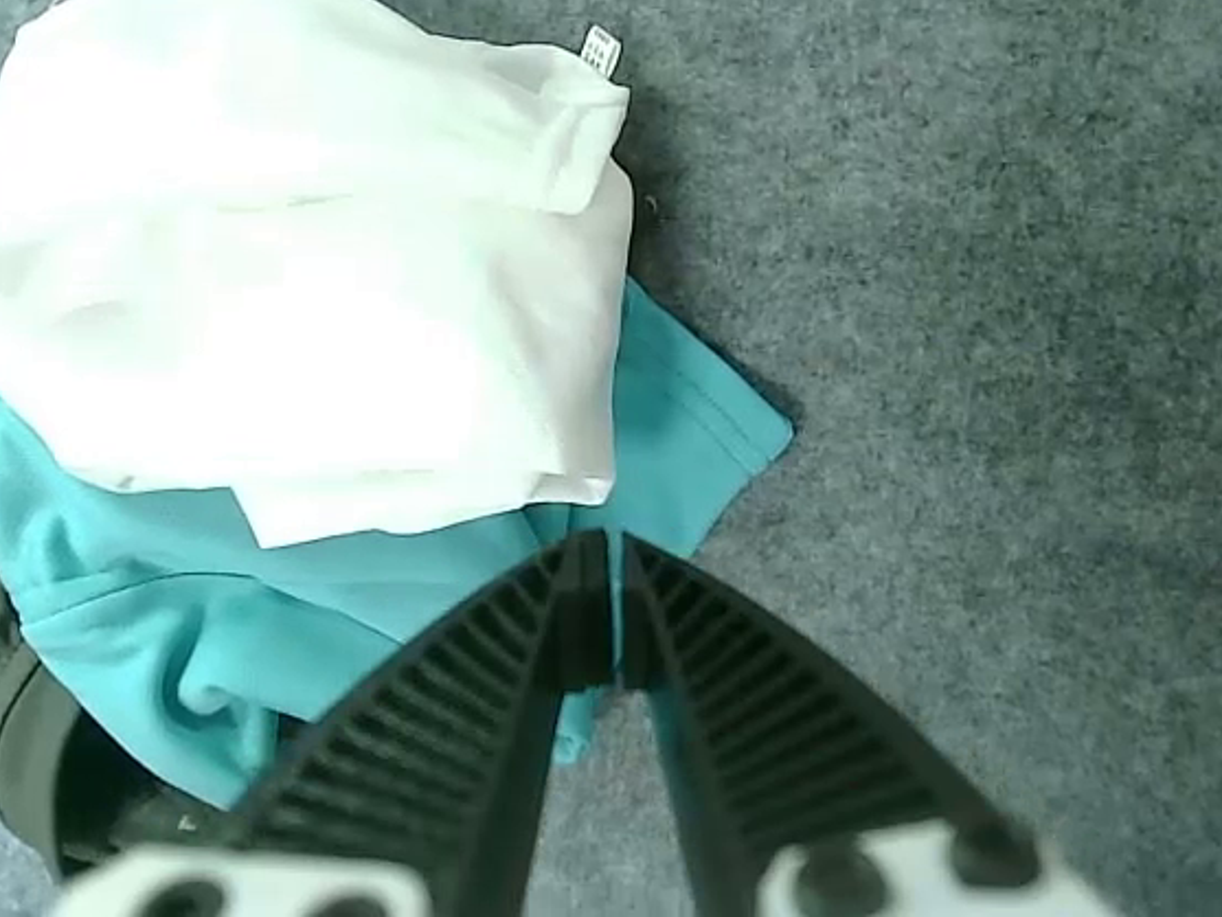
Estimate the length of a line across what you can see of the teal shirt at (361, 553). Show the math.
True size ~ 16.8 cm
Endpoints: (17, 606), (730, 498)
Apparent size = sqrt((730 - 17)**2 + (606 - 498)**2) = 721 px
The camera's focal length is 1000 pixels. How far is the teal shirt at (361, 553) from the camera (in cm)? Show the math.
Distance = focal length * true size / apparent size = 1000 * 16.8 / 721 = 23.3 cm
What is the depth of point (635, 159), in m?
0.264
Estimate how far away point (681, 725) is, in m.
0.097
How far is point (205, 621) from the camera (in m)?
0.232
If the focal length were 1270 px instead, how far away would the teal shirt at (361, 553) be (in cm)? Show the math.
Distance = focal length * true size / apparent size = 1270 * 16.8 / 721 = 29.6 cm
